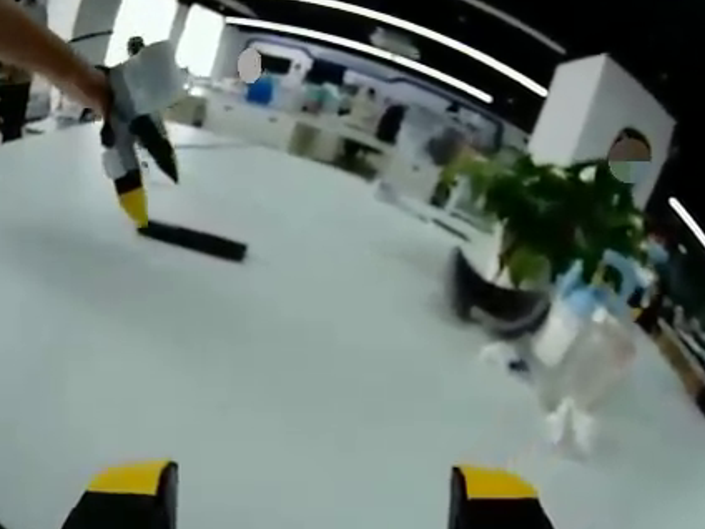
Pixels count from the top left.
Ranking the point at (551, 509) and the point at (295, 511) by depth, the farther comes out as the point at (551, 509).
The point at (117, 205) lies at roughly 44 centimeters from the camera.
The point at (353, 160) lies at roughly 399 centimeters from the camera.
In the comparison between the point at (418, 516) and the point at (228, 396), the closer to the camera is the point at (418, 516).
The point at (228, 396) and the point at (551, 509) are 32 centimeters apart.
